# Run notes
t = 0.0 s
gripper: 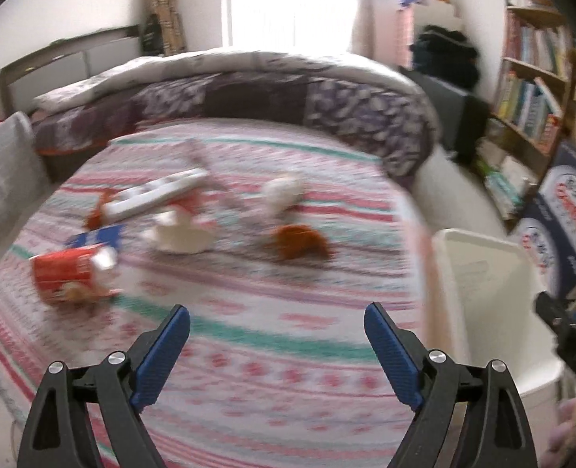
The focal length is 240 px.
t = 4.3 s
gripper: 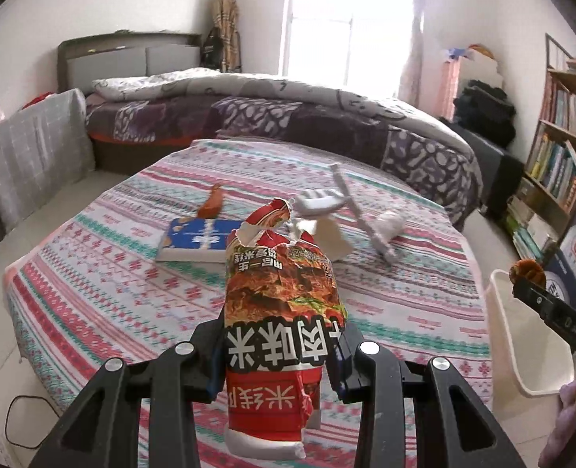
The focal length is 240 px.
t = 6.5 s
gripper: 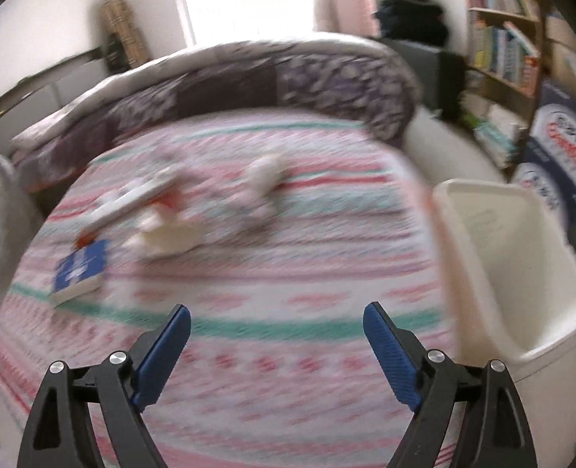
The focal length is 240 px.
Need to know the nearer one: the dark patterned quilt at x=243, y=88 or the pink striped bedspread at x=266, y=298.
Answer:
the pink striped bedspread
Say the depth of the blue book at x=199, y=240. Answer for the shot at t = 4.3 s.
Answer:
9.9 inches
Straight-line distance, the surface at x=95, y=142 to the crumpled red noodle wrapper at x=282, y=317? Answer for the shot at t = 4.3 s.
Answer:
55.9 inches
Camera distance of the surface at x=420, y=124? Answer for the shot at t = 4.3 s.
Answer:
22.5 inches
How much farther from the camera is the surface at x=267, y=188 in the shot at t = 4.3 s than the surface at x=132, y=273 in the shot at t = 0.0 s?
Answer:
7.1 inches
